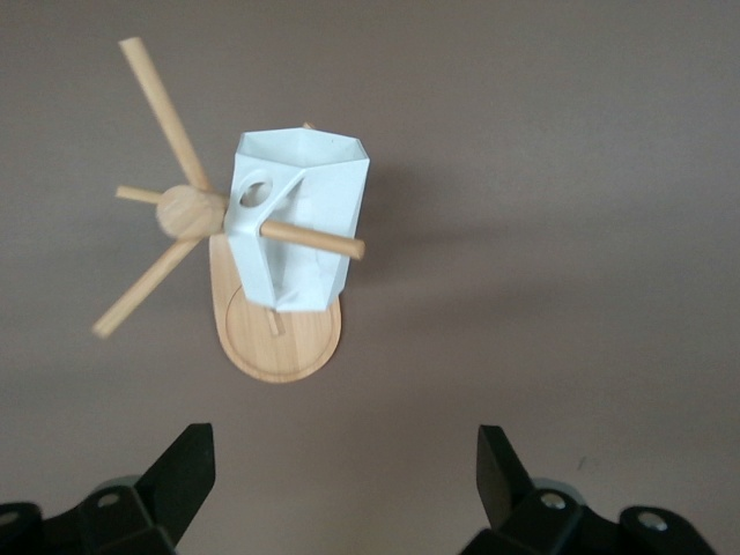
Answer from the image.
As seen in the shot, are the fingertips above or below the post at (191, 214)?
Below
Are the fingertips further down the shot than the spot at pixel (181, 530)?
No
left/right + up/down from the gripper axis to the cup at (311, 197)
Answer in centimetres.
Left by 2.2 centimetres and up by 10.0 centimetres
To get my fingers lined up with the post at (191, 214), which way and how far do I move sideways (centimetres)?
Left by 7.3 centimetres
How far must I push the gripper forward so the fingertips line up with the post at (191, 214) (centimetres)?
About 4.8 centimetres
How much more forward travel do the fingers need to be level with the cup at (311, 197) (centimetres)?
About 8.0 centimetres
